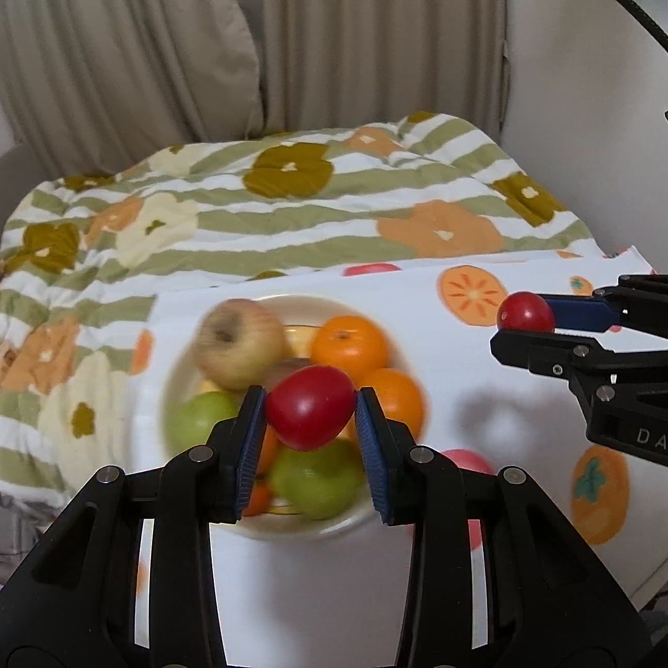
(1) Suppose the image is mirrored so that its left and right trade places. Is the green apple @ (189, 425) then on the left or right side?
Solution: Right.
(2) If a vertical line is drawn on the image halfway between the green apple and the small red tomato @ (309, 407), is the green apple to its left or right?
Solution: Left.
